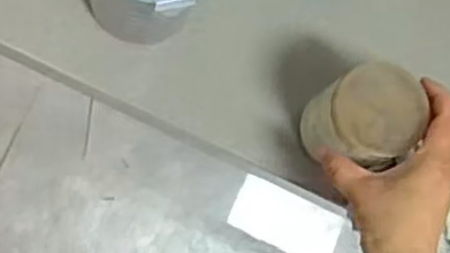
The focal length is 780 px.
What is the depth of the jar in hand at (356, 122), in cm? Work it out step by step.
Opposite edges: (300, 116), (429, 116)
Real size: about 10.3 cm
Size in the image = 429 - 300 = 129 px
Distance from the camera = focal length * real size / size in the image = 780 * 10.3 / 129 = 62.3 cm
